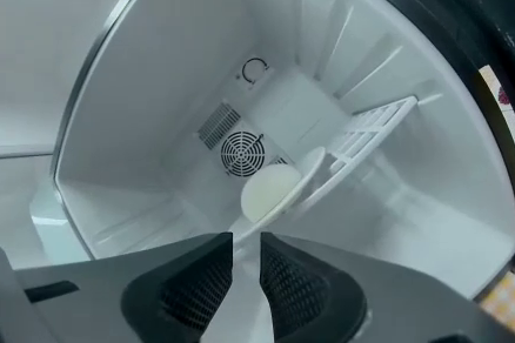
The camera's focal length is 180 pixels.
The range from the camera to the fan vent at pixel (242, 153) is 12 inches.
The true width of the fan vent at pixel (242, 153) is 3 inches.
